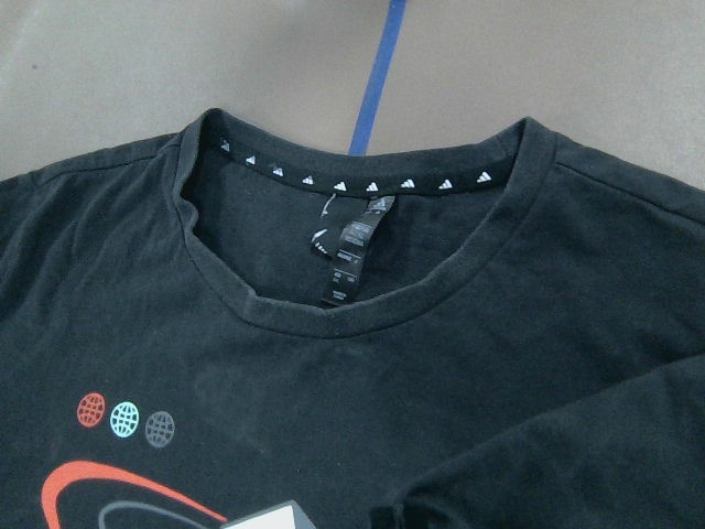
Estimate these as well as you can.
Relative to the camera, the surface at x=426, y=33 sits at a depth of 293 millimeters.
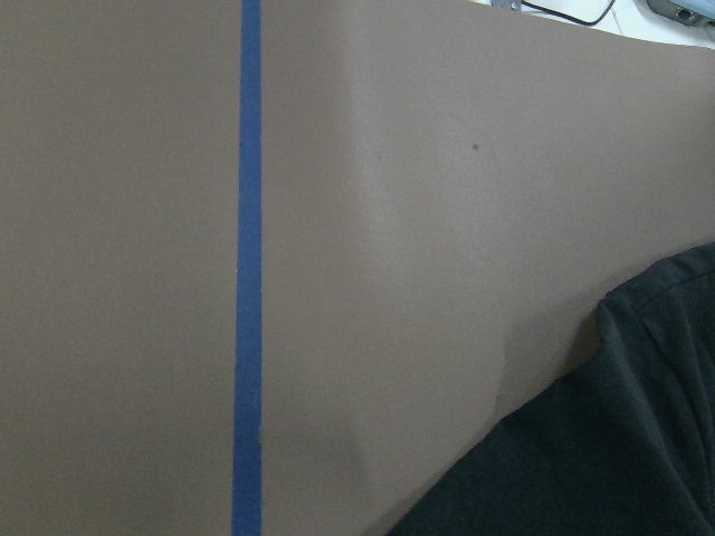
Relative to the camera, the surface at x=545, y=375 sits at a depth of 238 millimeters.
